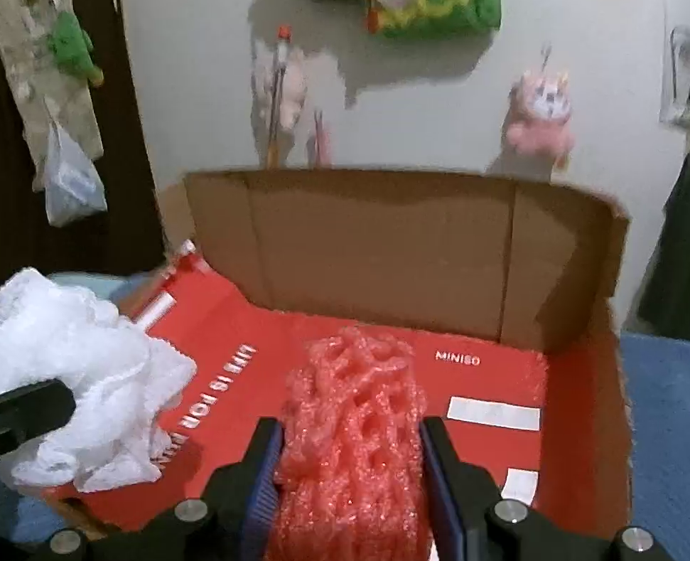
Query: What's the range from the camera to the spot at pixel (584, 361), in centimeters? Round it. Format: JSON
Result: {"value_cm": 27}
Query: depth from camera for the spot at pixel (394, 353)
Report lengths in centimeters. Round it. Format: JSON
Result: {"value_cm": 14}
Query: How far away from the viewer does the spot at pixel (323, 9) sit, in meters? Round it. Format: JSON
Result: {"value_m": 1.08}
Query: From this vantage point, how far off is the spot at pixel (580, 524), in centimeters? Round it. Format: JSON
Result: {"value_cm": 17}
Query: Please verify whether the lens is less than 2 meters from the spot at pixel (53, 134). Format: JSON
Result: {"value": true}
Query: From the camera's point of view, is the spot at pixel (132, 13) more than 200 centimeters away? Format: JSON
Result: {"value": false}
